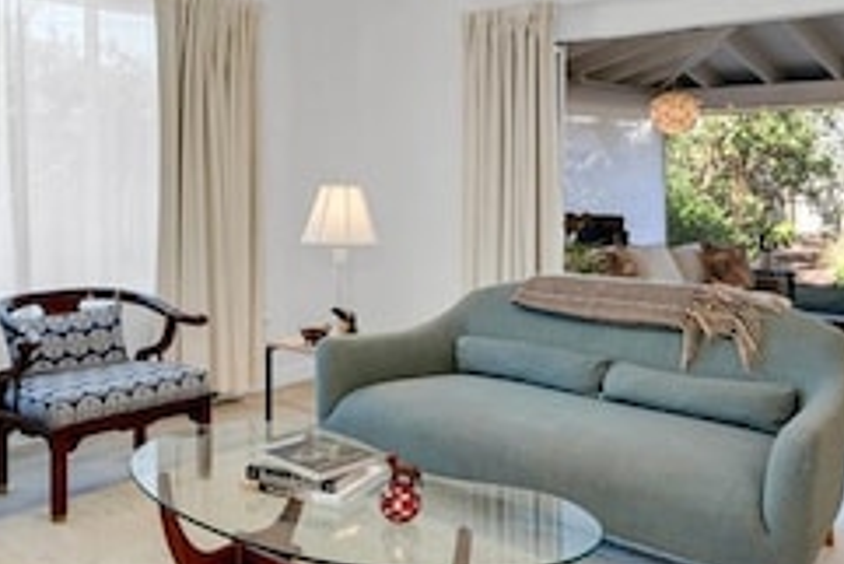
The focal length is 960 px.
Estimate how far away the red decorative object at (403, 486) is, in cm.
269.9
